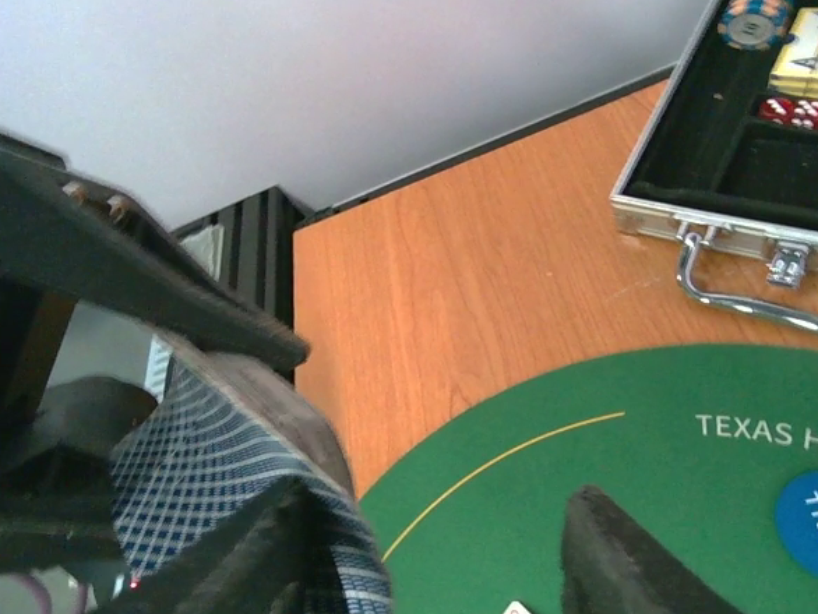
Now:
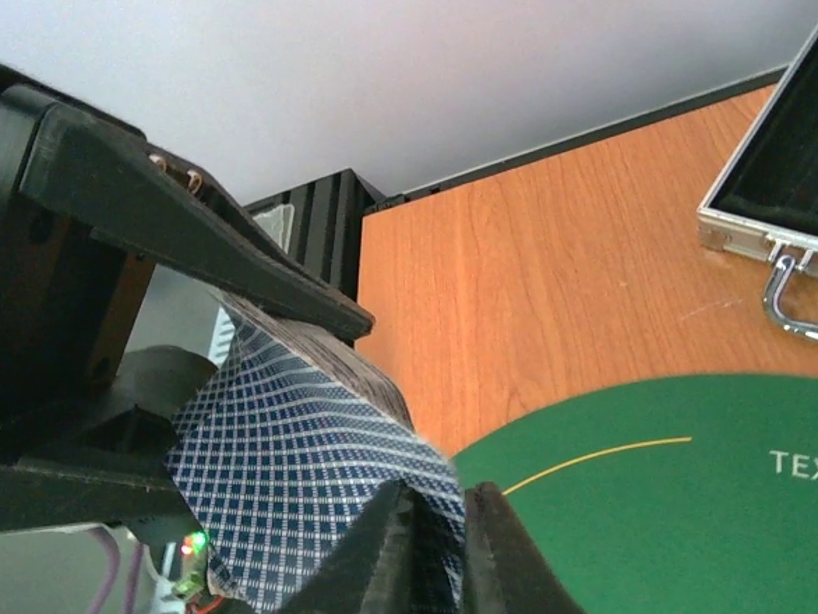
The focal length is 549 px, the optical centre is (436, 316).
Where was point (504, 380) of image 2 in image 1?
[445, 377]
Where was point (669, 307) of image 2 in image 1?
[593, 292]
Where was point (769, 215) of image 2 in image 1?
[674, 197]
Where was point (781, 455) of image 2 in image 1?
[705, 418]
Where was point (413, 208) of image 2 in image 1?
[343, 220]
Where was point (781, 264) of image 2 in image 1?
[688, 241]
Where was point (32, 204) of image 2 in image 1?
moved
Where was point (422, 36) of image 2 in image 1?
[336, 50]
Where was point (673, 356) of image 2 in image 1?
[601, 337]
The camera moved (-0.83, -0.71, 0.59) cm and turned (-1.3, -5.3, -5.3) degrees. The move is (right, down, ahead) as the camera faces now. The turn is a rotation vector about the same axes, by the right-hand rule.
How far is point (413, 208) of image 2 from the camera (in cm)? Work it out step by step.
In image 1: (343, 220)
Lens distortion: small
With the camera's turn undone = (343, 220) rotated by (1.3, 5.3, 5.3) degrees = (404, 202)
Disparity in x = 404 − 413 = -9 px, too small to triangulate
Depth ≈ 46.5 cm
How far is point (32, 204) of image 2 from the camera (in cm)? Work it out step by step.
In image 1: it moved, so can't triangulate
Depth ≈ 11.3 cm
